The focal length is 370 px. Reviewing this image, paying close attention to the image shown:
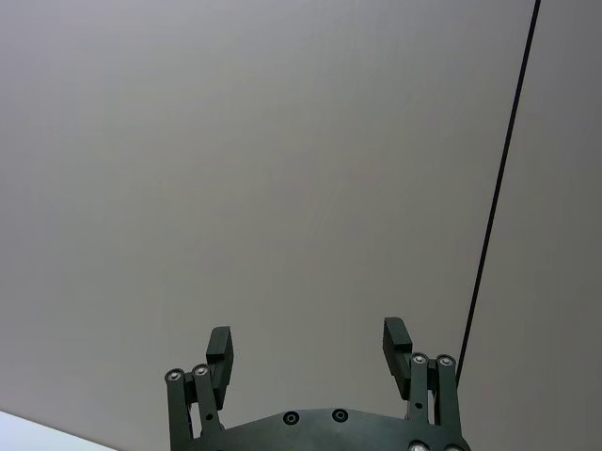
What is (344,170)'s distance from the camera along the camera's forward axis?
1.178ft

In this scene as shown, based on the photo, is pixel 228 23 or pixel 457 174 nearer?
pixel 457 174

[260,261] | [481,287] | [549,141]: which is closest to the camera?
[549,141]

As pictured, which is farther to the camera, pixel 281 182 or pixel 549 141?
pixel 281 182

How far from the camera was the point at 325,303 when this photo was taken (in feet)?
1.255

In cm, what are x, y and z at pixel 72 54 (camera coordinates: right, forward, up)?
(-25.6, 41.4, 19.4)

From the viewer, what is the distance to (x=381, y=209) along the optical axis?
1.168ft

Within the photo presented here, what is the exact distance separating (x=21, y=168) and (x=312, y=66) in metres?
0.376

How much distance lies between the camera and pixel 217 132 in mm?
386

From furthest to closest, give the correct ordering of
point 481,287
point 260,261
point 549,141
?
point 260,261 > point 481,287 > point 549,141

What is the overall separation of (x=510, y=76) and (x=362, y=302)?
241mm

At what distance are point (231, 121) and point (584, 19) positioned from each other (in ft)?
1.024

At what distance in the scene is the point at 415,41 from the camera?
0.325m

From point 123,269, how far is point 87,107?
19.0 centimetres

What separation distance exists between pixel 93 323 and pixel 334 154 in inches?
14.13

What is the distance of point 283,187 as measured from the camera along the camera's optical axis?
0.377 m

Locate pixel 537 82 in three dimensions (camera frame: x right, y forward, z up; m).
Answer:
(0.197, 0.304, 0.119)

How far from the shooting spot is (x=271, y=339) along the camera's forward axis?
1.320 ft

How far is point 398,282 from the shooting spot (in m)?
0.362

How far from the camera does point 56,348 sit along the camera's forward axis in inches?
18.65

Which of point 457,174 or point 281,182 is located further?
point 281,182

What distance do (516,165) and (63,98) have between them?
0.482 m

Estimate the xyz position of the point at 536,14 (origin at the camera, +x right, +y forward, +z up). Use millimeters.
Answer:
(192, 297, 171)
